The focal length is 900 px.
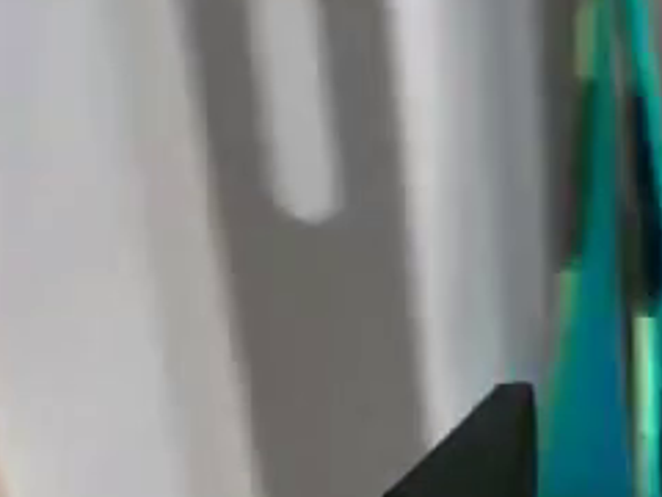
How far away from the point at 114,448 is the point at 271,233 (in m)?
0.05

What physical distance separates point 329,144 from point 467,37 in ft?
0.10

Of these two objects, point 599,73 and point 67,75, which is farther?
point 67,75

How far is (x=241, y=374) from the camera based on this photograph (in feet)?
0.55

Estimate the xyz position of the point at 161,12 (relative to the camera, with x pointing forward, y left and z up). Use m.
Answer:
(0.156, 0.026, 0.039)

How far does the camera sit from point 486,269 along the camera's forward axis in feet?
0.48

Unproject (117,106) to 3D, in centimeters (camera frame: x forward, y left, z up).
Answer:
(16.2, 3.5, 2.4)

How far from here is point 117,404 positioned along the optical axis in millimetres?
177

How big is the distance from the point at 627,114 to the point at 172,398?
0.10 meters

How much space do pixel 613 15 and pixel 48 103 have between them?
0.326 ft

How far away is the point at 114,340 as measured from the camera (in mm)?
174

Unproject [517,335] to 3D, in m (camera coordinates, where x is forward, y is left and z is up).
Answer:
(0.147, -0.032, -0.015)

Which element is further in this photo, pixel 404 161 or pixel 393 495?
pixel 404 161

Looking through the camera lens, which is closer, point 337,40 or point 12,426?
point 337,40

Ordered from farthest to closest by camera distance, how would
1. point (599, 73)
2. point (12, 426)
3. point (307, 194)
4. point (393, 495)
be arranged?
point (12, 426) → point (307, 194) → point (599, 73) → point (393, 495)

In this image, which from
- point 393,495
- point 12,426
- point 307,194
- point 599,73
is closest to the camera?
point 393,495

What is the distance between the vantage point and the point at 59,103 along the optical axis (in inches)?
6.64

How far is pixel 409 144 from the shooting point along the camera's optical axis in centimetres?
15.0

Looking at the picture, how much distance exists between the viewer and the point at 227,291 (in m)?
0.17

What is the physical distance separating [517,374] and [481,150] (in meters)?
0.04

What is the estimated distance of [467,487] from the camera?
0.242 feet

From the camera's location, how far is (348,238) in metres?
0.16
